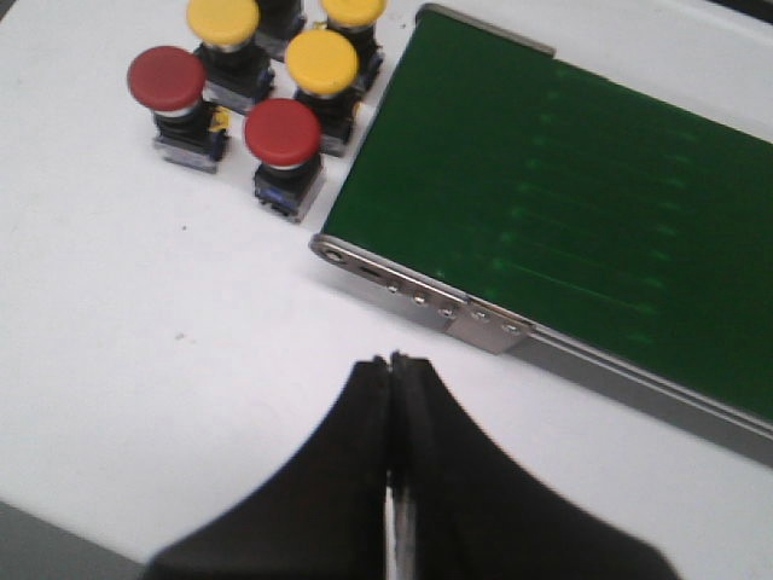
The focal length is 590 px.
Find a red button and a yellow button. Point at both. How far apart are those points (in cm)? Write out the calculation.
Red button: at (167, 77), depth ≈ 29.9 cm
Yellow button: at (320, 59), depth ≈ 30.9 cm
Offset across the image ≈ 7.7 cm
Depth offset = 30.9 − 29.9 = 1.0 cm
Straight-line distance = √(offset across the image² + depth offset²) = √(7.7² + 1.0²) = 7.8 cm
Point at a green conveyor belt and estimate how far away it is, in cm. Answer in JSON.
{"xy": [562, 196], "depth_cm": 30.5}
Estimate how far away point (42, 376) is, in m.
0.317
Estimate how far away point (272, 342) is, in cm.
33.4
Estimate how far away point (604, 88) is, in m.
0.328
